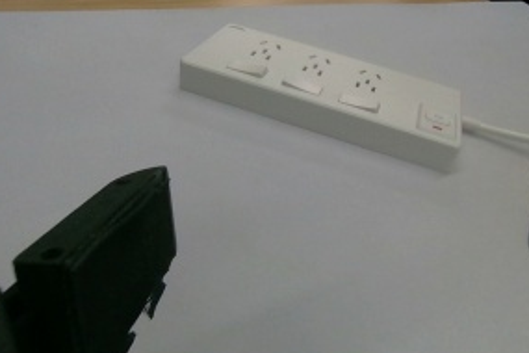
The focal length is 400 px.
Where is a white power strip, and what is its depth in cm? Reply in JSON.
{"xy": [331, 93], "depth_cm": 29.8}
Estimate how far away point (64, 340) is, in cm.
6.1
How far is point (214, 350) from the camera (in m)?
0.171
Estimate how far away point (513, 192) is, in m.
0.286
